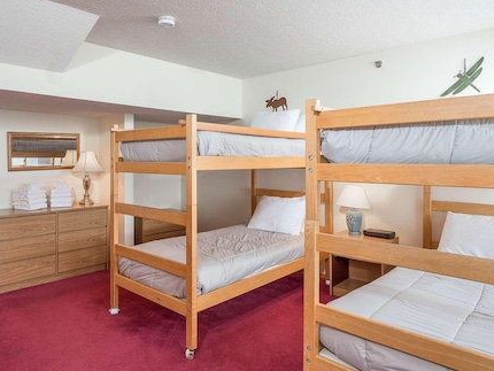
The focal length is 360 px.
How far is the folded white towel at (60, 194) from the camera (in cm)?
408.6
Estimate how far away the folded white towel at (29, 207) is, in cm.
390.6
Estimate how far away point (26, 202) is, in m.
3.912
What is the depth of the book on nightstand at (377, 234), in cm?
325.7
